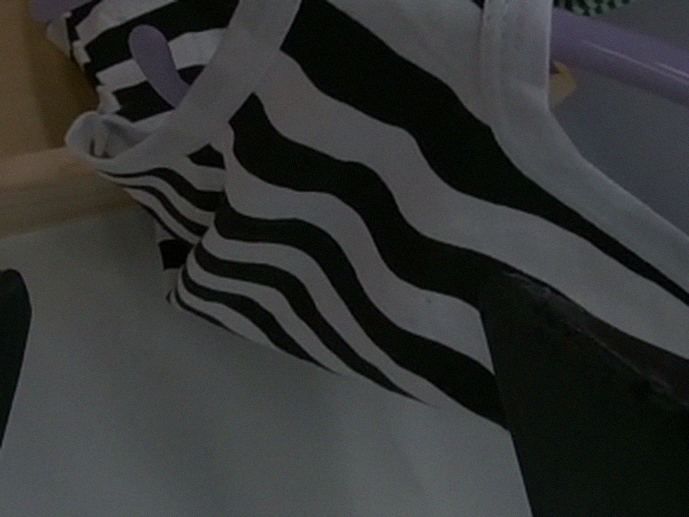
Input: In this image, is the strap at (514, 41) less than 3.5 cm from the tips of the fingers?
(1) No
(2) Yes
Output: 1
